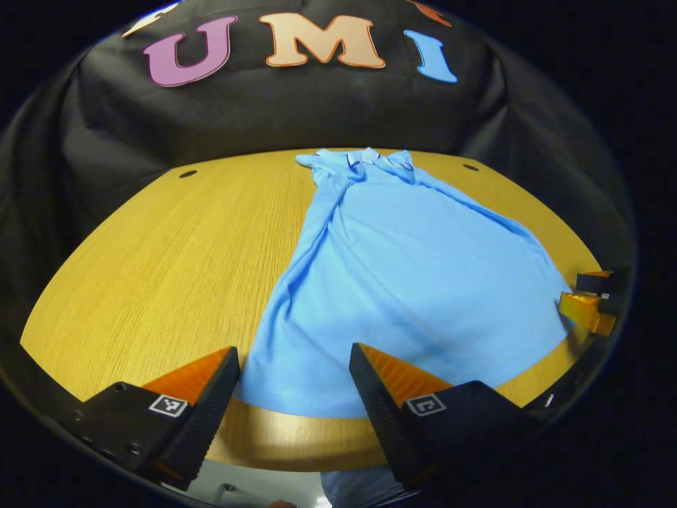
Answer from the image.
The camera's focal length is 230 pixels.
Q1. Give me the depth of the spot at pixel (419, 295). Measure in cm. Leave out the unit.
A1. 19.3

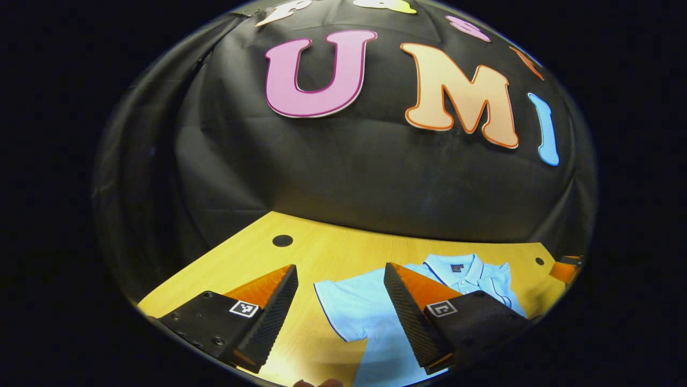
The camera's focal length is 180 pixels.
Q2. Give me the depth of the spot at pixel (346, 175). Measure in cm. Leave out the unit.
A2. 41.0

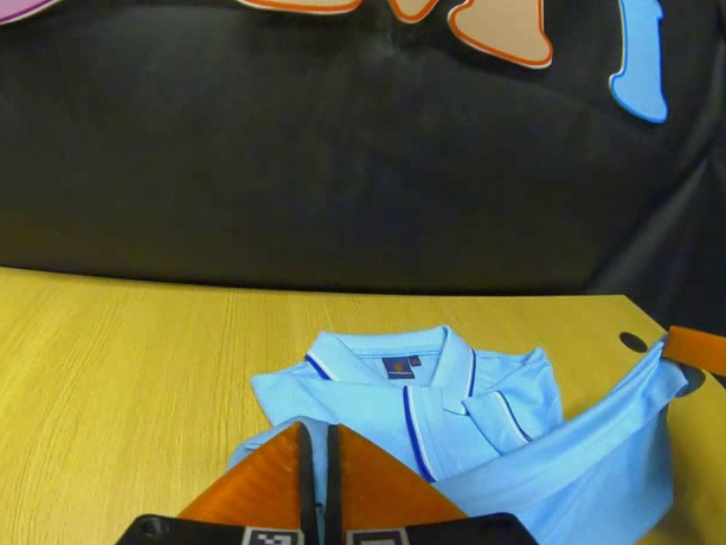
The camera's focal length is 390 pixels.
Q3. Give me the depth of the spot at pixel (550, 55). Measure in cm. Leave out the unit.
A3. 31.1

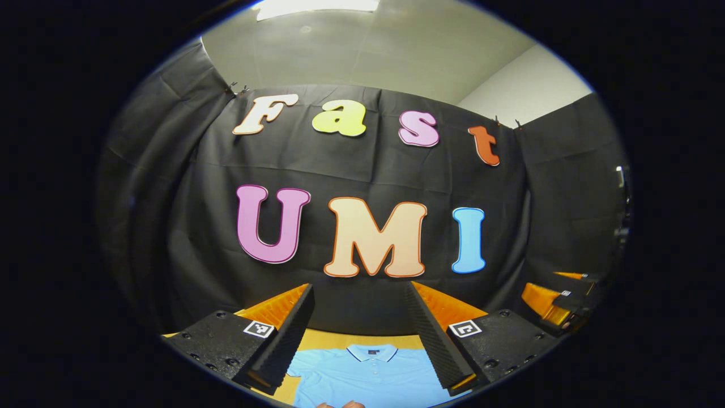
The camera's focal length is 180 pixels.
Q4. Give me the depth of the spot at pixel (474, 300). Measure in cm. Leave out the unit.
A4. 54.1

